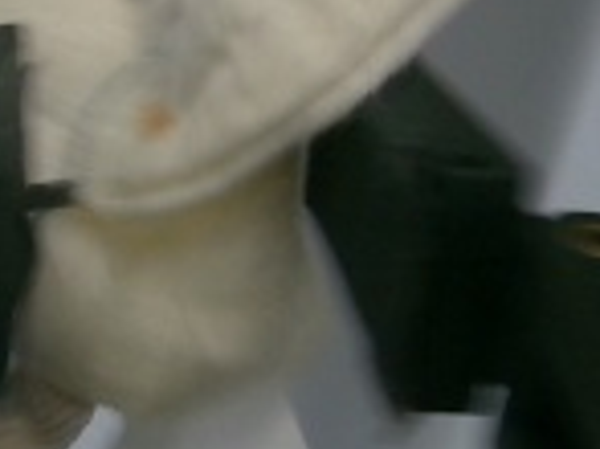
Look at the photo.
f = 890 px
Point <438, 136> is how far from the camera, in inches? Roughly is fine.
~3 in
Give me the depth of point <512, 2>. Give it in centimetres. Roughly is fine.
~26 cm
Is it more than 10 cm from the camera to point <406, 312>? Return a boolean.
False
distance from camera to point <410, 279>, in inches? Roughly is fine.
~3 in
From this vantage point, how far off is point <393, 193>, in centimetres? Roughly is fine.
~8 cm
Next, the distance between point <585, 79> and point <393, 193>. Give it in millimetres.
~189 mm
